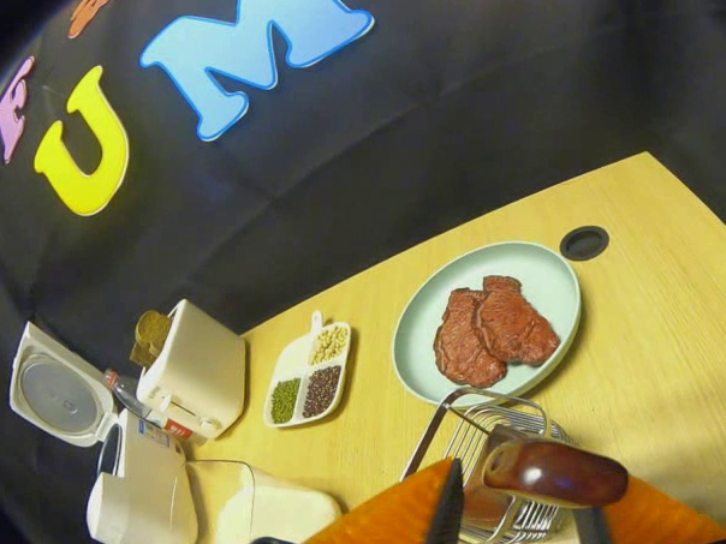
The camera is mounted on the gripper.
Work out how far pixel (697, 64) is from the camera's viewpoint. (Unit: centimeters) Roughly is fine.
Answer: 33 cm, roughly.
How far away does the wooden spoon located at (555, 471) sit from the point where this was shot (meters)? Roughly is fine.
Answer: Close to 0.07 m.
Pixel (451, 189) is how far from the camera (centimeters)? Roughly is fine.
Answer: Roughly 60 cm.
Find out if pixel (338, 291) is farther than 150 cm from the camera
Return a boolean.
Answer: False
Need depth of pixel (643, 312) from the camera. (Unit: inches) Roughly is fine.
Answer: Looks like 10 in.
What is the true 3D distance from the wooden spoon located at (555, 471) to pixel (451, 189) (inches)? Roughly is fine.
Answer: I get 23 in.
